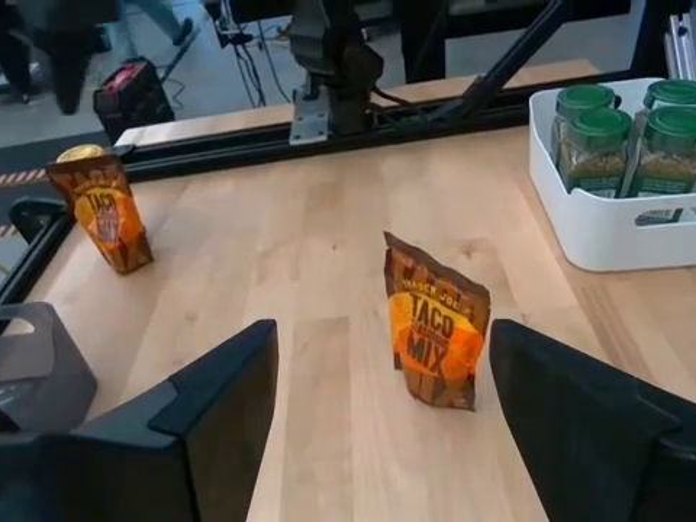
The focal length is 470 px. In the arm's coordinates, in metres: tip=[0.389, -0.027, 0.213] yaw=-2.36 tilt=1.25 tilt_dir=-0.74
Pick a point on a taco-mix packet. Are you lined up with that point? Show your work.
Taco-mix packet: at (437, 322)
Where the gripper would land if lowered straight down: below the image
Error right in the image: about 0.030 m
Error up in the image: about 0.131 m
Image right, in the arm's axes = (cos(yaw), sin(yaw)) = (cos(-2.36), sin(-2.36)) = (-0.710, -0.704)
Image up, in the arm's axes = (-sin(yaw), cos(yaw)) = (0.704, -0.710)
Move = error right * image right + error up * image up = 0.030 * (-0.710, -0.704) + 0.131 * (0.704, -0.710) = (0.071, -0.114) m
Goal = tip + move = (0.389, -0.027) + (0.071, -0.114) = (0.460, -0.141) m
Distance to move = sqrt(0.071^2 + (-0.114)^2) = 0.134 m
Lined up (within 0.02 m)? 0.134 >= 0.02, so no
